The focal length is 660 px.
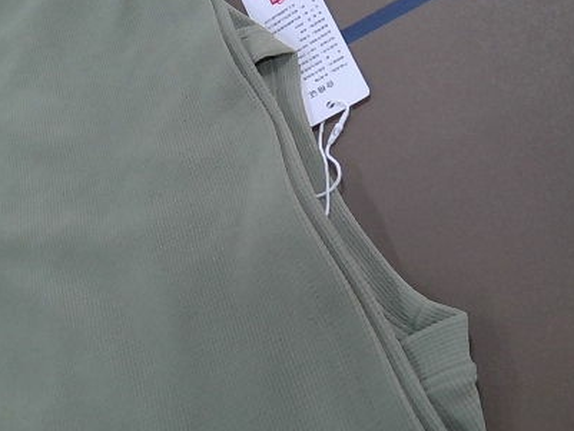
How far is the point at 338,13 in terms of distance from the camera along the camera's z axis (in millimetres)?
344

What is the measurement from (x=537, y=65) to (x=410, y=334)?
0.131 metres

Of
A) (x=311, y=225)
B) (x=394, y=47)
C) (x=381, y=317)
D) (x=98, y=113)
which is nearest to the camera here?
(x=381, y=317)

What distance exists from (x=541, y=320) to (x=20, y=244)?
0.888ft

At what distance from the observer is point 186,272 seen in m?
0.320

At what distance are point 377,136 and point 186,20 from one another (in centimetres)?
14.2

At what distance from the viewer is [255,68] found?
0.343 meters

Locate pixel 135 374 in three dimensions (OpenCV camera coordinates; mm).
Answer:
(-71, 74, 312)

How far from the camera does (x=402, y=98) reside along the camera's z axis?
0.312 metres

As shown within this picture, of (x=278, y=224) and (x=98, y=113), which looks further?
(x=98, y=113)

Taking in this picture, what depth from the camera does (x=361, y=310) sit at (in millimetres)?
272

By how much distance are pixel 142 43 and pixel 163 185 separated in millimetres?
98

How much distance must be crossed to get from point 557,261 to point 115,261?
0.689ft

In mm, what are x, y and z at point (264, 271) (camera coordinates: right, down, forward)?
(-10, 25, 301)

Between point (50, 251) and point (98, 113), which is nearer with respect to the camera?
point (50, 251)

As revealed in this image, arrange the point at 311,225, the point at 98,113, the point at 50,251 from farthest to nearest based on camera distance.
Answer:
the point at 98,113, the point at 50,251, the point at 311,225

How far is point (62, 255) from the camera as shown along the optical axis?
1.161ft

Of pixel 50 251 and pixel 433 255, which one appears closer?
pixel 433 255

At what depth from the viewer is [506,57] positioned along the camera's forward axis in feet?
0.977

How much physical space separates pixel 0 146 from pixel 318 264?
0.749ft

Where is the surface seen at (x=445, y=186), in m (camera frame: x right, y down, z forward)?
(0.070, -0.013, 0.289)

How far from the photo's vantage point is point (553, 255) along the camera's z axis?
262 millimetres

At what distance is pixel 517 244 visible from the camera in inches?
10.58
